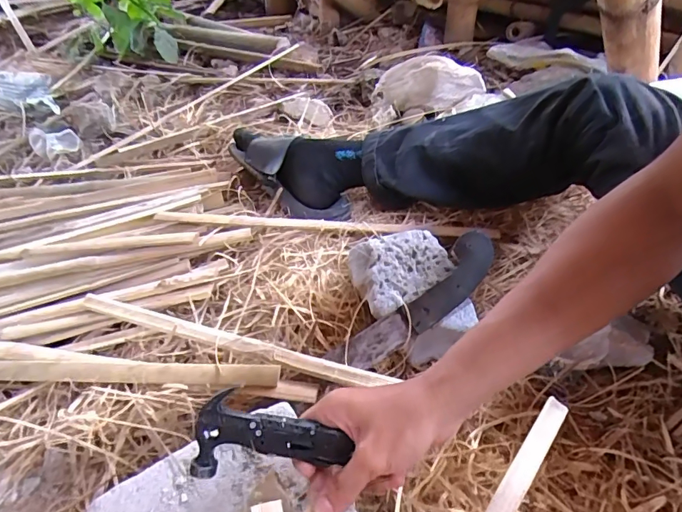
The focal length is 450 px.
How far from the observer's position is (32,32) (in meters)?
1.77

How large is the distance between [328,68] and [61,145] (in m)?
0.71

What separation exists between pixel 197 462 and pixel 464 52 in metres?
1.33

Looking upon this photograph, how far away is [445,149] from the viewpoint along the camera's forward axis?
657 mm

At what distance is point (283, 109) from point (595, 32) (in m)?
0.96

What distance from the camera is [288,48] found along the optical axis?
4.339 feet

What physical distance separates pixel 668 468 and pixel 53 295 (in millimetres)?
765

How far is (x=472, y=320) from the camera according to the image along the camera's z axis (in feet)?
1.74

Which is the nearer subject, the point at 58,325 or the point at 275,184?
the point at 58,325

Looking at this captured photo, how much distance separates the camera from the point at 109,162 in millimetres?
915

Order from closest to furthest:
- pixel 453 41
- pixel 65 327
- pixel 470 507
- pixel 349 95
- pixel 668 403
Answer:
pixel 470 507
pixel 668 403
pixel 65 327
pixel 349 95
pixel 453 41

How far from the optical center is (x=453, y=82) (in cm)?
99.9

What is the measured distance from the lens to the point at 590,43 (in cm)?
130.1

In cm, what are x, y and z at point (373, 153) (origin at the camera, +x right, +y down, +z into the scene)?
(5.1, -16.1, 70.2)

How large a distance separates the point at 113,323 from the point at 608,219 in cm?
58.4

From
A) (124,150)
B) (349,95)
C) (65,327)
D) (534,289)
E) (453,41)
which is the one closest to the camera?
(534,289)

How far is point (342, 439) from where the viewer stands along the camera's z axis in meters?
0.36

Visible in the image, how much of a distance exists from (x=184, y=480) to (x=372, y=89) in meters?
0.91

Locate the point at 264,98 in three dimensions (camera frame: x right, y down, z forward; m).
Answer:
(-0.196, -0.406, 1.155)

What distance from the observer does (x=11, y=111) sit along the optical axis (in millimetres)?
1252

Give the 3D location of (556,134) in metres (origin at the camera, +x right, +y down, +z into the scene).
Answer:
(0.291, -0.163, 0.593)

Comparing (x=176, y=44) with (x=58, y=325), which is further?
(x=176, y=44)
